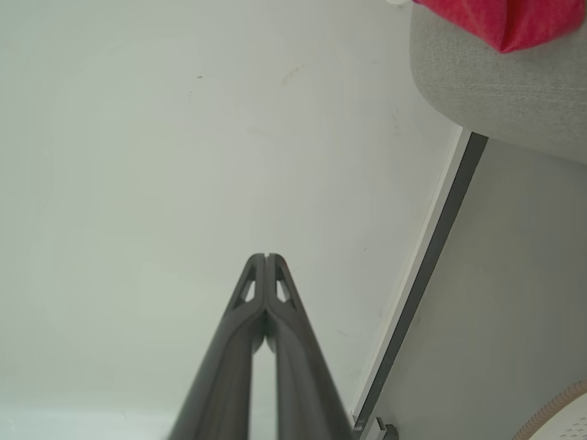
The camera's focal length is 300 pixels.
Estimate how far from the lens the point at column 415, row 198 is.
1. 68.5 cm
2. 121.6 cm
1
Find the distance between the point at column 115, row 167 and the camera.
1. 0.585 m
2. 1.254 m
1
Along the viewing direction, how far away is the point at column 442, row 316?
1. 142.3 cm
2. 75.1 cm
2
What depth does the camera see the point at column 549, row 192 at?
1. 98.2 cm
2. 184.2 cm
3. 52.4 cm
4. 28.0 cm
3
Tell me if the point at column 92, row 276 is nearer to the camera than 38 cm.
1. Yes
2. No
2
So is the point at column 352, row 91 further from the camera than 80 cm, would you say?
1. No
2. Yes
1
